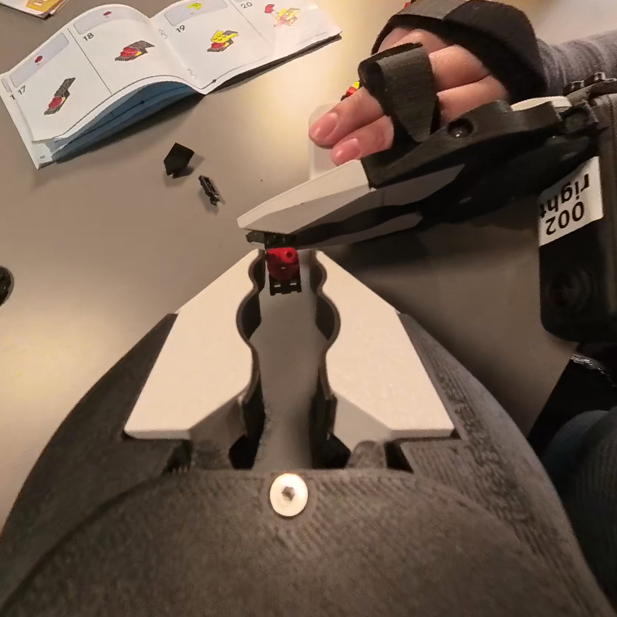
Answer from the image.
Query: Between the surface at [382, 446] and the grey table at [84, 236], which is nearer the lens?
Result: The surface at [382, 446]
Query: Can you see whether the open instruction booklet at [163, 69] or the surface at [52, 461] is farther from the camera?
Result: The open instruction booklet at [163, 69]
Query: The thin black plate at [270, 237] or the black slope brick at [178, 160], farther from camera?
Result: The black slope brick
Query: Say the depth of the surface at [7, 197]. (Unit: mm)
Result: 193 mm
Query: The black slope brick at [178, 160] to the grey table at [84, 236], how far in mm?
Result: 81 mm
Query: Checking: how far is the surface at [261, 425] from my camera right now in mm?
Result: 171 mm
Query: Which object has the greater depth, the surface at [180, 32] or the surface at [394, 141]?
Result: The surface at [180, 32]
